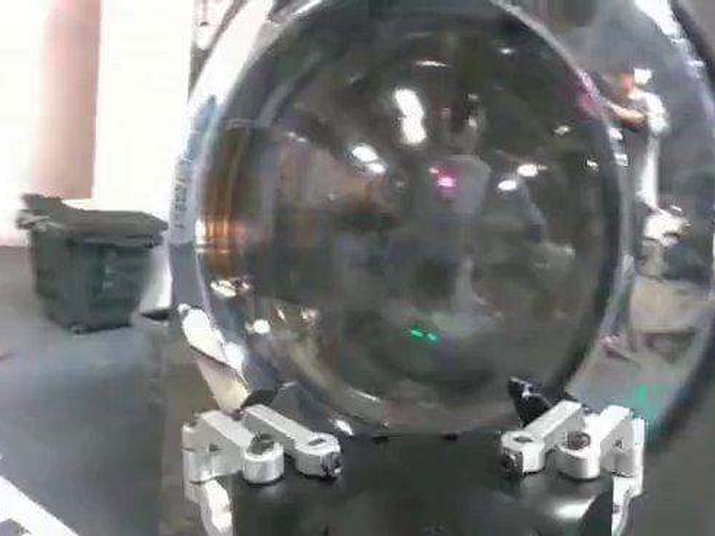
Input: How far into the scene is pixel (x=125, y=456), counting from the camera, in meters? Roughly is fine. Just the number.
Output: 1.0
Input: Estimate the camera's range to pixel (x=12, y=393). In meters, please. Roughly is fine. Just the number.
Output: 1.2
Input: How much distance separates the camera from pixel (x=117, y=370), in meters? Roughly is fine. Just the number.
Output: 1.4
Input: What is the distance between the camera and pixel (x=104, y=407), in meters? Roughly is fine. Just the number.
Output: 1.2
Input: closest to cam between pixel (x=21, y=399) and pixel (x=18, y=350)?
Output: pixel (x=21, y=399)
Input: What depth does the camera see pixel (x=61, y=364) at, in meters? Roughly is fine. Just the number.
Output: 1.4
